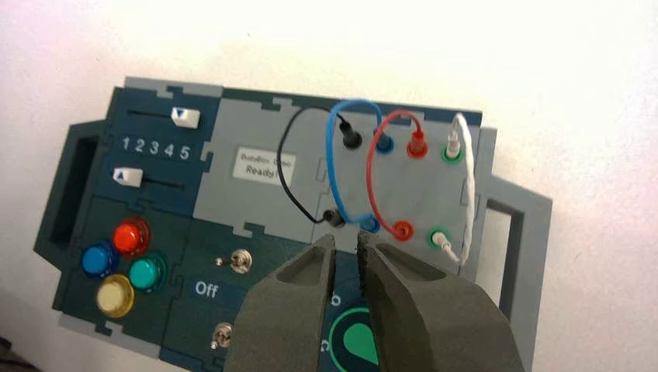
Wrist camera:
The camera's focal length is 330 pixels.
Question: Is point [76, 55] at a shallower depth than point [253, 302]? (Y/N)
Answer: N

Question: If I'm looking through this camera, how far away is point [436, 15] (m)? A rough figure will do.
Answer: 0.32

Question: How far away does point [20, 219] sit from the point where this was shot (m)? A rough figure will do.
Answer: 0.41

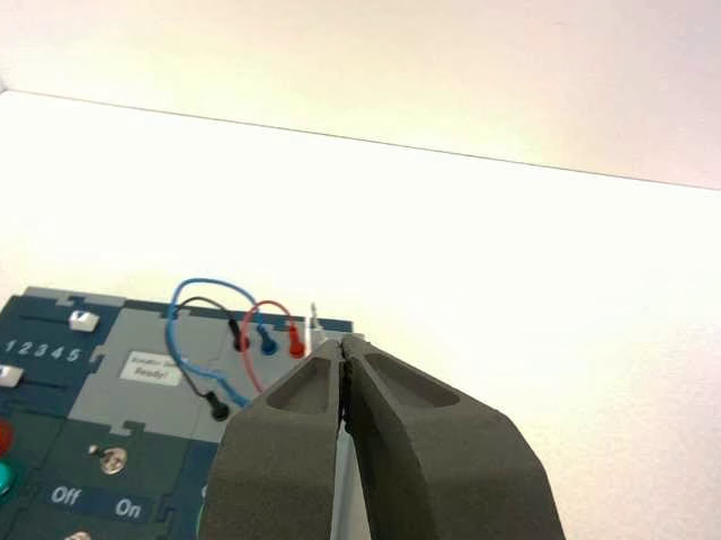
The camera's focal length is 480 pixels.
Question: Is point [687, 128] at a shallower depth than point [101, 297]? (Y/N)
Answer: N

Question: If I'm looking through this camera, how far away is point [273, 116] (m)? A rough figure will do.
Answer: 0.66

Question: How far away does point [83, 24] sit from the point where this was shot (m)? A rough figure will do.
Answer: 0.63

